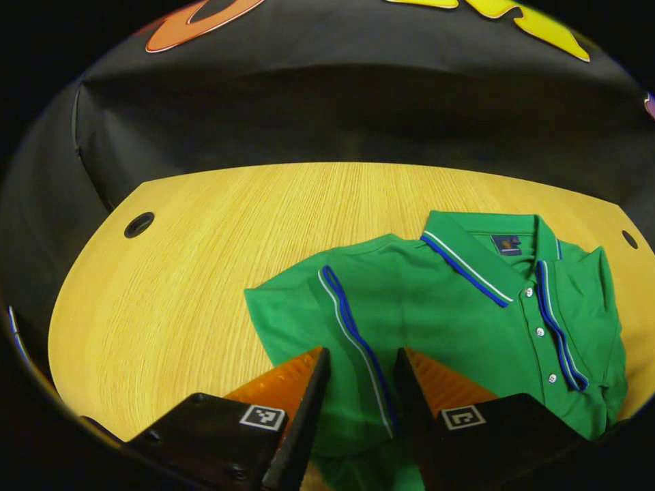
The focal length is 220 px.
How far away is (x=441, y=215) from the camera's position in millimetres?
199

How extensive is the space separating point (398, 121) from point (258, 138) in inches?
8.35

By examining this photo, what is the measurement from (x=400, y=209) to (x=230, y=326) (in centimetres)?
21.0

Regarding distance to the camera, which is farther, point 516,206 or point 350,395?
point 516,206

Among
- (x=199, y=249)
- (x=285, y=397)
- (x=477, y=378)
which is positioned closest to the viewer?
(x=285, y=397)

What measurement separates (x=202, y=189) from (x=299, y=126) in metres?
0.184

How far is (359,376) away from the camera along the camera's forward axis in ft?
0.394

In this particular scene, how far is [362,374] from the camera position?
121mm

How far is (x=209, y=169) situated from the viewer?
0.352 meters

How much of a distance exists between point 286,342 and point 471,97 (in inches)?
15.09

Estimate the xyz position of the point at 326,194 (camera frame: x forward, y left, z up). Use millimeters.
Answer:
(246, 2, 66)

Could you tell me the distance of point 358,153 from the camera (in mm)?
301

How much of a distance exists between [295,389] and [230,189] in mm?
286

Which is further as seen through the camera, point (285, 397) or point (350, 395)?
point (350, 395)

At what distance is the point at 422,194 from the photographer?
233 mm

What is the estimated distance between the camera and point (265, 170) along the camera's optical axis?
30.4cm

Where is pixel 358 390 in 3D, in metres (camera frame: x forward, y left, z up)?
(0.112, -0.015, -0.107)

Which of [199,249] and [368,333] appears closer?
[368,333]

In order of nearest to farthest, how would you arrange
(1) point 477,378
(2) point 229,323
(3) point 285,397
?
1. (3) point 285,397
2. (1) point 477,378
3. (2) point 229,323

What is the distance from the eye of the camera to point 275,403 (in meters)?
0.071

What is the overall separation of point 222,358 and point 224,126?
1.168 ft

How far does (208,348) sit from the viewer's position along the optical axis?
0.148m

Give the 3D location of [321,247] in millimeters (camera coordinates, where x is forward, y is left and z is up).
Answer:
(200, 6, -2)
